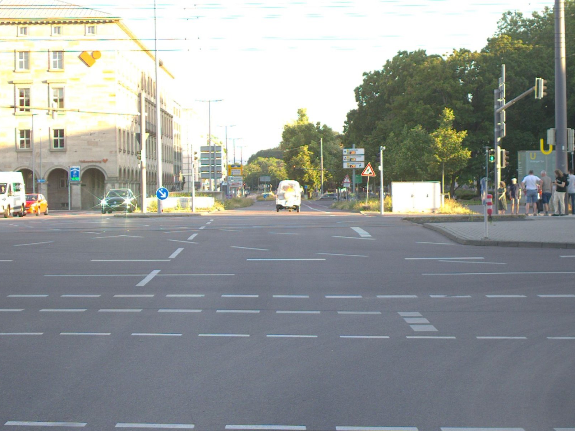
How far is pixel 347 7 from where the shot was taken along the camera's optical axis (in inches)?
1426

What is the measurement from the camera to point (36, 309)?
1487cm

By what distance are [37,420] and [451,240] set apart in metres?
20.6

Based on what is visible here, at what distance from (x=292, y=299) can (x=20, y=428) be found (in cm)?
862

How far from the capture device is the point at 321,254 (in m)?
24.4

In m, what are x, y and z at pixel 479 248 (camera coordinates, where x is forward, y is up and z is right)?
(25.50, -0.68, 3.97)

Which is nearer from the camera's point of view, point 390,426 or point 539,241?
point 390,426

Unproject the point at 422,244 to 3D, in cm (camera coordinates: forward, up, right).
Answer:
(2684, -64, 294)

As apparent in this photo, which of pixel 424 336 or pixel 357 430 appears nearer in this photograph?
pixel 357 430

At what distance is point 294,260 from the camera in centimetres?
2281

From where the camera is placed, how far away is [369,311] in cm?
1492

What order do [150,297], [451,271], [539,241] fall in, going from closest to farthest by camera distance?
1. [150,297]
2. [451,271]
3. [539,241]

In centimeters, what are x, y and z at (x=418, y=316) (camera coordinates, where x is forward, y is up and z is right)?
(1442, -118, 154)

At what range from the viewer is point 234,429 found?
797 cm

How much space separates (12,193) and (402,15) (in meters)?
37.3

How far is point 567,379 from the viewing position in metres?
10.1

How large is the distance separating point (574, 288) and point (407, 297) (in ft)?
8.82

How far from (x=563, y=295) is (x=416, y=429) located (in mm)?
9095

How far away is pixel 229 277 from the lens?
19.2 m

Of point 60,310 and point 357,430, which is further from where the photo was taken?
point 60,310

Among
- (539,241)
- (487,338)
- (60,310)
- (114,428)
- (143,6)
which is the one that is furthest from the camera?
(143,6)

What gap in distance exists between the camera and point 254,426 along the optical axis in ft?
26.2

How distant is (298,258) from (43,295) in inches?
293
